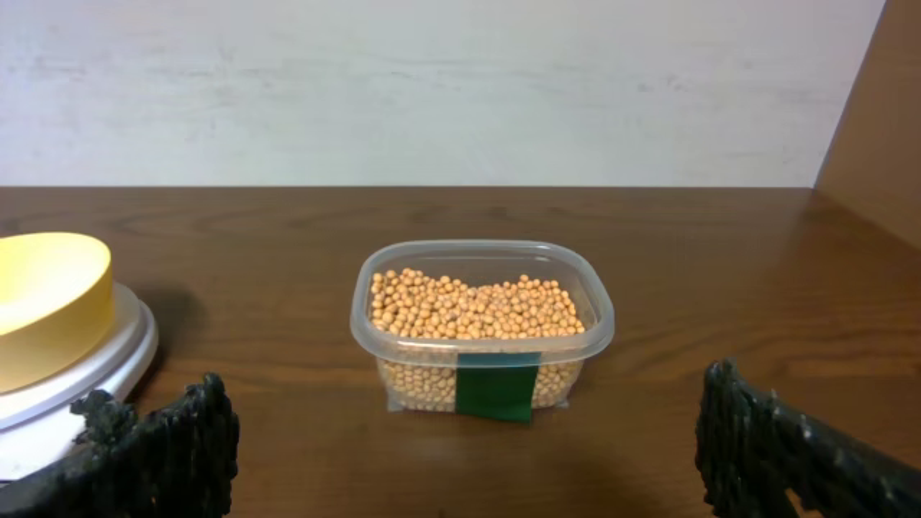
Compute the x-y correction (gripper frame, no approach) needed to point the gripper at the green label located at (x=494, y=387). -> right: 2.1 cm, then down: 11.1 cm
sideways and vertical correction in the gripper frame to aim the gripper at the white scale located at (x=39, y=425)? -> left: 23.2 cm, then down: 12.1 cm
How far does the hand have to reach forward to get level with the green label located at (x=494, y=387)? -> 14.4 cm
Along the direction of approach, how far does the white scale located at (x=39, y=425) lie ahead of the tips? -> 12.2 cm
